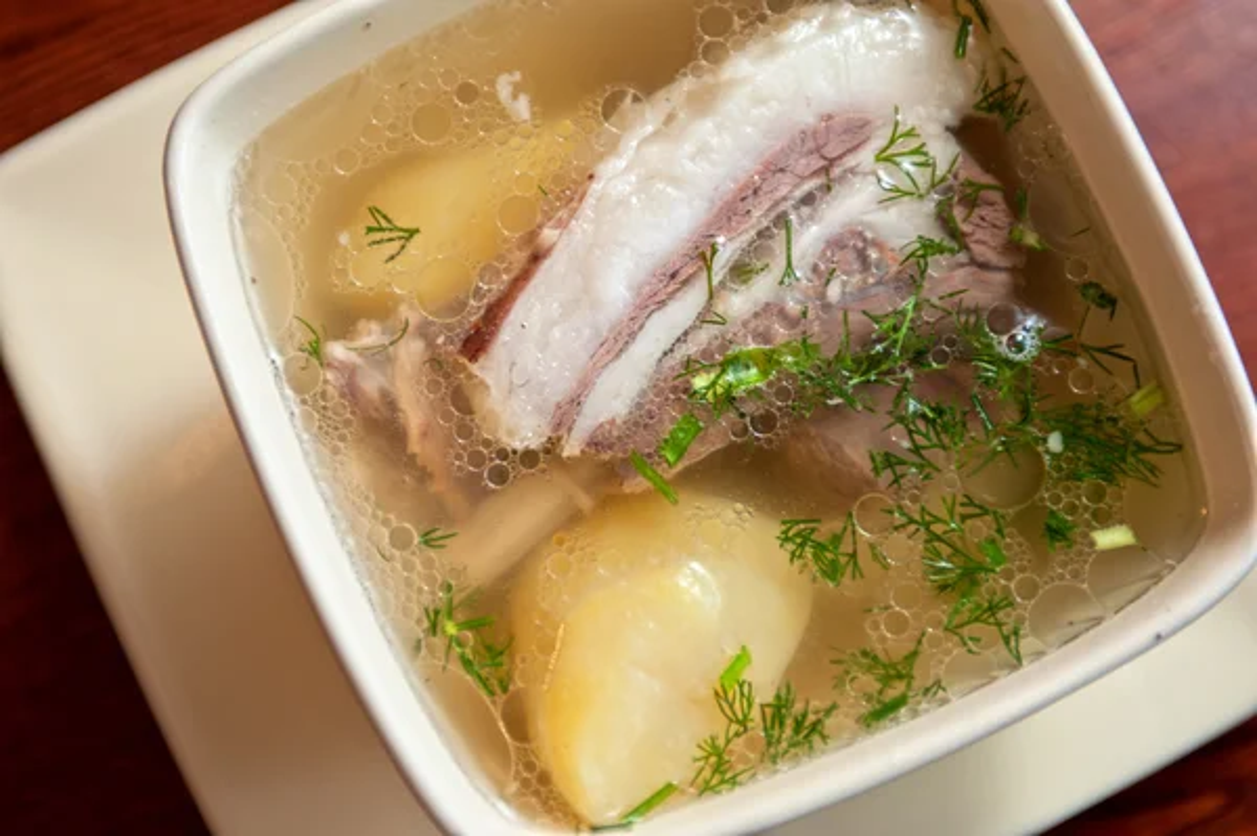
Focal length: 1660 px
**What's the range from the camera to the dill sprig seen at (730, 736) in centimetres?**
22.5 centimeters

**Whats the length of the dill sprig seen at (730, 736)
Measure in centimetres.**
2.0 centimeters

